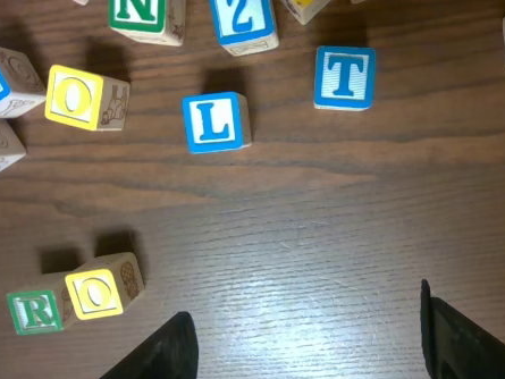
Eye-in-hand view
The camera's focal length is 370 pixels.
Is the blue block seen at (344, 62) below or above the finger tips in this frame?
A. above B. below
A.

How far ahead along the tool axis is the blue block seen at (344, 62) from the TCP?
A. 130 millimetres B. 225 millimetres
A.

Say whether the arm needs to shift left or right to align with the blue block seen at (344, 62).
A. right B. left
A.

